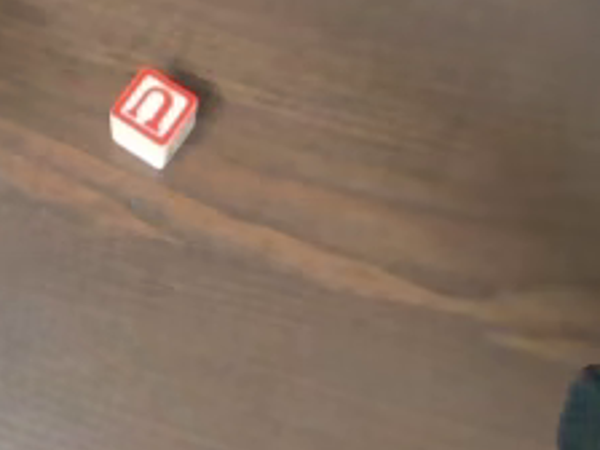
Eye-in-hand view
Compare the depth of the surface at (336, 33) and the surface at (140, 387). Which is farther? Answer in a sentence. As for the surface at (336, 33) and the surface at (140, 387), the farther away is the surface at (336, 33).
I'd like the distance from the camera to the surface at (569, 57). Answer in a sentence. Measured from the camera, the surface at (569, 57) is 468 mm away.
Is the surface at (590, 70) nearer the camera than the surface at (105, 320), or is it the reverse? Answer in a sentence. The nearer to the camera, of the surface at (590, 70) and the surface at (105, 320), is the surface at (105, 320).
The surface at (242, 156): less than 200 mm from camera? No.
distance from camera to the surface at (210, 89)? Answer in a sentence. The estimated depth of the surface at (210, 89) from the camera is 431 mm.
